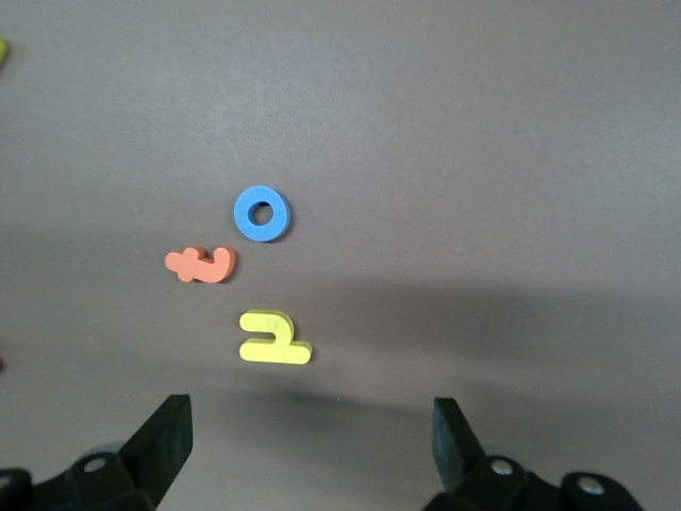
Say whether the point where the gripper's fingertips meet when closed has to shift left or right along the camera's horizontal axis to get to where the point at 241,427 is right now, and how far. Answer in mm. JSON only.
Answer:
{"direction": "left", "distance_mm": 41}

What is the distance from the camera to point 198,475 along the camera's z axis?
0.213m

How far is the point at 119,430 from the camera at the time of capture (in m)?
0.213

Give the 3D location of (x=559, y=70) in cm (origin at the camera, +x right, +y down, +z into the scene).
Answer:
(9.4, -8.1, 17.7)

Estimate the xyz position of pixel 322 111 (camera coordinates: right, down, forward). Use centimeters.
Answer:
(-0.9, -6.6, 18.7)

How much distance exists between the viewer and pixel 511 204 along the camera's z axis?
0.608ft

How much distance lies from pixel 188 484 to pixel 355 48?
231 mm

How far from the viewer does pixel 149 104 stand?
0.632 ft

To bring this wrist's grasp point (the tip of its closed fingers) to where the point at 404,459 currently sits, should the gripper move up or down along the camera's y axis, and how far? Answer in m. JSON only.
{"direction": "down", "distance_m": 0.040}

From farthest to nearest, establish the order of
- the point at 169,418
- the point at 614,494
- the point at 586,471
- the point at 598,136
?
the point at 586,471 → the point at 598,136 → the point at 169,418 → the point at 614,494

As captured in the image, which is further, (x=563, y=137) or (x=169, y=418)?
(x=563, y=137)

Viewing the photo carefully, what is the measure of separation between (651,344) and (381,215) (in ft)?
0.452

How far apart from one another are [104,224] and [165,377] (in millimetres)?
82

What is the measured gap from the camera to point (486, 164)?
18.4 centimetres

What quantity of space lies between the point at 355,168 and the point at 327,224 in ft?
0.094

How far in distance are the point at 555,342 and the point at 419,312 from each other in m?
0.065

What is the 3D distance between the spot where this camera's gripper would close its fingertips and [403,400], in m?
0.055

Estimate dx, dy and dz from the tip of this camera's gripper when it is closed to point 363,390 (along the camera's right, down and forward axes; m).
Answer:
(0.021, 0.005, 0.037)

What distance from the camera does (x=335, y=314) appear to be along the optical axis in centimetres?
19.7

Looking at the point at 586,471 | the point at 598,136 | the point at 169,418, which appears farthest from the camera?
the point at 586,471

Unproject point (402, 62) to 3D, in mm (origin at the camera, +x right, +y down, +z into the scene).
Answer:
(26, -87, 182)

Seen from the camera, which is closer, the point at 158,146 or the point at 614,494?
the point at 614,494

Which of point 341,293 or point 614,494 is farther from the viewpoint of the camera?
point 341,293

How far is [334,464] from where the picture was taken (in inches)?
8.11

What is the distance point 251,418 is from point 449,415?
0.114 metres

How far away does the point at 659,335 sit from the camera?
18.7 centimetres

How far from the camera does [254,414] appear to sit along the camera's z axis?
0.677 ft
